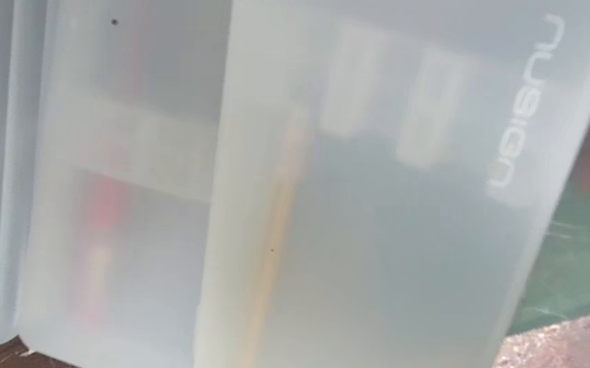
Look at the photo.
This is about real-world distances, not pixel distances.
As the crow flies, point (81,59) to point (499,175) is 117 mm.
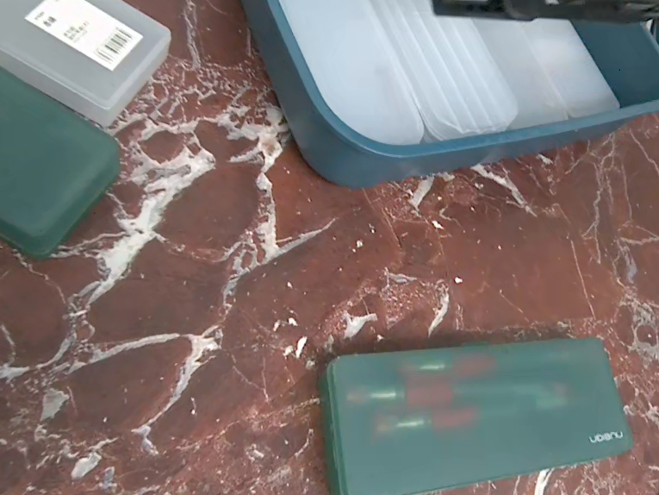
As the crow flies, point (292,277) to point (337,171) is 69 mm.
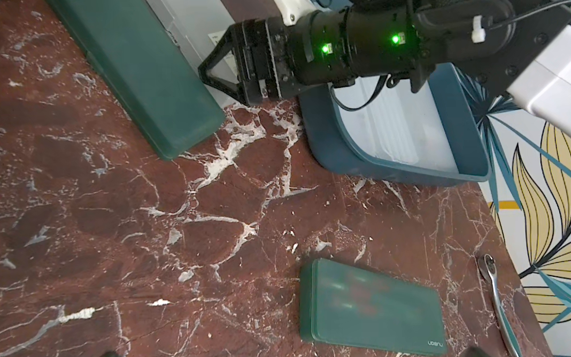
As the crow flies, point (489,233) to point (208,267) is 553 mm.
